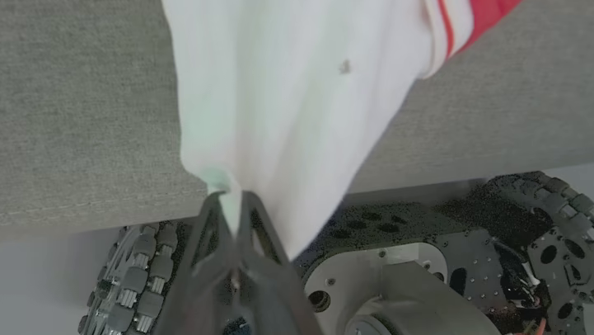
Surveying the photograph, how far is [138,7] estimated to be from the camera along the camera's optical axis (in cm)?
13.8

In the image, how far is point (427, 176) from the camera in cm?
20.3

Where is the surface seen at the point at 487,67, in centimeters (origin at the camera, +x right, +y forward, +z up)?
(8.1, 18.4, 4.3)

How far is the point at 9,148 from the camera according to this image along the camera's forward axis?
0.490 feet

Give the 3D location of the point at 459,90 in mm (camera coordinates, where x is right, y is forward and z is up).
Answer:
(70, 185, 34)

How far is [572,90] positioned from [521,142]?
0.103ft

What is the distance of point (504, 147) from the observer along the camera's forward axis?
203mm

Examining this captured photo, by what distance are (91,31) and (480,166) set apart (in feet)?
0.601

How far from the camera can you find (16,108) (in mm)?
143

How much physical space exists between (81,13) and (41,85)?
0.107 ft

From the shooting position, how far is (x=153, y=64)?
0.148 meters

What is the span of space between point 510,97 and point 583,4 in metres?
0.047

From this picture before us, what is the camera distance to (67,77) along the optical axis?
14.3cm

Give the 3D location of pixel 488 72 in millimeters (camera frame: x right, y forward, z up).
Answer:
(81, 185, 41)

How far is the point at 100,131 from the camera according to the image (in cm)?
15.5

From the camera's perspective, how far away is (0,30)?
0.428ft
